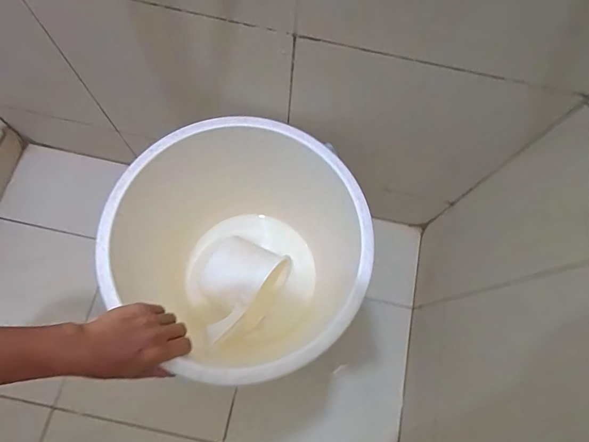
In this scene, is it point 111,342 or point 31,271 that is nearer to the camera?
point 111,342

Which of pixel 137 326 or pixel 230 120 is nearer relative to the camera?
pixel 137 326

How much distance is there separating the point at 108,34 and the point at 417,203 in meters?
0.543

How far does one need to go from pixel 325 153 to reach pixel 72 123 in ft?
1.575

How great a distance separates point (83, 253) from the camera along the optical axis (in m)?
0.799

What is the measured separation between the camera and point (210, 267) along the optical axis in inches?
24.02

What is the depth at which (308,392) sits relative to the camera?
70.3cm

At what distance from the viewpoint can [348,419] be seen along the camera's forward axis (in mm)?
678

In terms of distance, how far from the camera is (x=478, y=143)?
0.529 meters

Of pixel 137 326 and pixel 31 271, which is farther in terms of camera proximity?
pixel 31 271

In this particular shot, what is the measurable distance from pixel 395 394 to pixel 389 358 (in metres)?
0.062

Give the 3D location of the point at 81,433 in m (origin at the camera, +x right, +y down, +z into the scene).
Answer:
(-0.372, 0.371, 0.661)

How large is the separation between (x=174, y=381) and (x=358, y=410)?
0.338m

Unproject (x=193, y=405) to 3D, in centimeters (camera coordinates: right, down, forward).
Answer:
(-18.2, 33.2, 68.3)

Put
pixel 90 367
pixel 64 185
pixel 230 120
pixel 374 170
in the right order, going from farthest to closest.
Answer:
pixel 64 185
pixel 374 170
pixel 230 120
pixel 90 367

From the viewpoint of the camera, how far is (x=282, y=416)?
682mm

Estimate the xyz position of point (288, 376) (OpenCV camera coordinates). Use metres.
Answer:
(-0.011, 0.292, 0.713)

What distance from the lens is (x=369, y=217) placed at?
47.0cm

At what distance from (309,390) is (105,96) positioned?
61.4 centimetres

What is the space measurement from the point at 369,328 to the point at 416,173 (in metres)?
0.319

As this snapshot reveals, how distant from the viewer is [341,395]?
2.290ft

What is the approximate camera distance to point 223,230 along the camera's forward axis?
76.4 centimetres

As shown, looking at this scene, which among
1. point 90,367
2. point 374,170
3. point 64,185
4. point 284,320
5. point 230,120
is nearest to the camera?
point 90,367
